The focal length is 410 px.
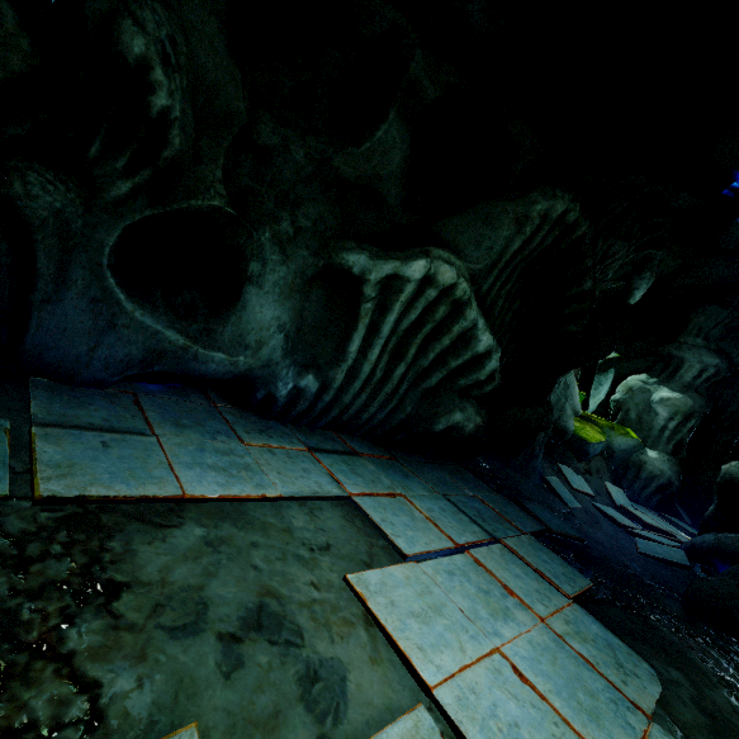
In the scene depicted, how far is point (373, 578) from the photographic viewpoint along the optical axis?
2.84 meters

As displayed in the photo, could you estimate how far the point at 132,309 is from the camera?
11.2ft

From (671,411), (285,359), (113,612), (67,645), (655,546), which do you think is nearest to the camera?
(67,645)

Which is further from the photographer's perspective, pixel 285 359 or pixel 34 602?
pixel 285 359

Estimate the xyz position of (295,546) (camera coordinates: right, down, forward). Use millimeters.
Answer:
(-513, 1224, 2832)

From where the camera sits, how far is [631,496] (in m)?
11.5

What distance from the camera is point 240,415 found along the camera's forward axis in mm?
4395

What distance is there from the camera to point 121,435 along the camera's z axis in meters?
3.01

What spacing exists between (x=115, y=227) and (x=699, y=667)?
20.7 ft

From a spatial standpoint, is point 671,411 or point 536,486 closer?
point 536,486

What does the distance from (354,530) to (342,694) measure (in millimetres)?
1410

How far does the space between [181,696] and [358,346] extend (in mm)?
3355

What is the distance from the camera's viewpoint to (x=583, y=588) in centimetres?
420

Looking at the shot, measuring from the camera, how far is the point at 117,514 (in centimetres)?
235

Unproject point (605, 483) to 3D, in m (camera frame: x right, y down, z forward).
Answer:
(6.11, 2.94, 10.70)

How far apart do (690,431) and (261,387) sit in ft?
42.0

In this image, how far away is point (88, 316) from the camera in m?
3.30

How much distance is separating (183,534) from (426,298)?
10.6 ft

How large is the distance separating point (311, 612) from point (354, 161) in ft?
14.2

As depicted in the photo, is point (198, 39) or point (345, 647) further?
point (198, 39)

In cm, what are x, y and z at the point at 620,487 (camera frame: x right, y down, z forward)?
(692, 324, 1139)

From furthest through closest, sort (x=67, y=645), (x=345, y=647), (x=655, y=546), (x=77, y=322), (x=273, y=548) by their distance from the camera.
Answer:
(x=655, y=546) > (x=77, y=322) > (x=273, y=548) > (x=345, y=647) > (x=67, y=645)

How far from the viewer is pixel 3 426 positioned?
2.52 metres
